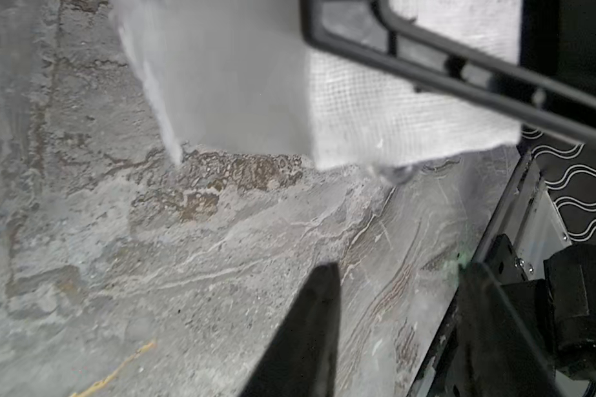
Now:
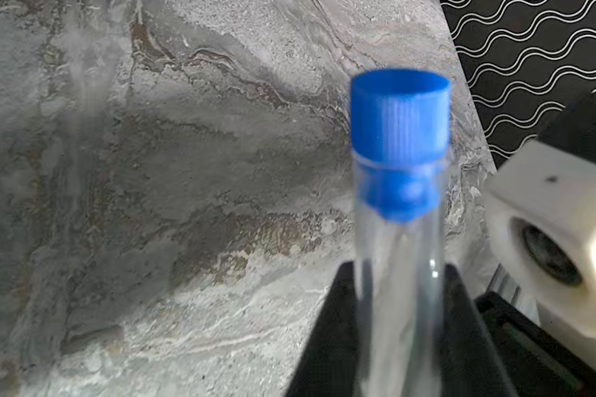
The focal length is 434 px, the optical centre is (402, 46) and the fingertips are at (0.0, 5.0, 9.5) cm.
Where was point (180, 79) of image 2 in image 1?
[119, 19]
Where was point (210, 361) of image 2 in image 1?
[185, 295]
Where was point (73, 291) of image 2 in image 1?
[15, 234]
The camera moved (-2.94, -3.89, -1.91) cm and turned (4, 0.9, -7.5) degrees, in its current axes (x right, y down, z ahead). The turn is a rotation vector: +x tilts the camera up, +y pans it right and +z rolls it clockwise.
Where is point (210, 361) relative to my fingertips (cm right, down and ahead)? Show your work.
Same point in image 1: (185, 295)
Lens distortion: small
Without the rotation = (185, 295) rotated by (-4, -0.9, 7.5) degrees = (133, 306)
Shift in x = 133 - 210 = -77 px
Pixels from centre = 133 - 402 = -269 px
Depth = (focal length × move right - pixels from centre × move ahead) / shift = (434 × (-2.94) - (-269) × (-1.91)) / (-77) = (-1275.96 - 513.79) / (-77) = -1789.75 / (-77) = 23.2 cm
Right of the camera ≈ -10.3 cm
Down from the camera ≈ 15.8 cm
Offset = (right, down, depth) - fingertips = (-10.3, 15.8, 23.2) - (0.0, 5.0, 9.5) = (-10.3, 10.8, 13.7) cm
Between the fingers? no
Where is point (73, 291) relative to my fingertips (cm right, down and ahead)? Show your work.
Same point in image 1: (15, 234)
Lens distortion: small
Without the rotation = (15, 234) rotated by (-4, -0.9, 7.5) degrees = (-34, 218)
Shift in x = -34 - 73 = -107 px
Pixels from centre = -34 - 402 = -436 px
Depth = (focal length × move right - pixels from centre × move ahead) / shift = (434 × (-2.94) - (-436) × (-1.91)) / (-107) = (-1275.96 - 832.76) / (-107) = -2108.72 / (-107) = 19.7 cm
Right of the camera ≈ -14.9 cm
Down from the camera ≈ 10.4 cm
Offset = (right, down, depth) - fingertips = (-14.9, 10.4, 19.7) - (0.0, 5.0, 9.5) = (-14.9, 5.4, 10.2) cm
Between the fingers? no
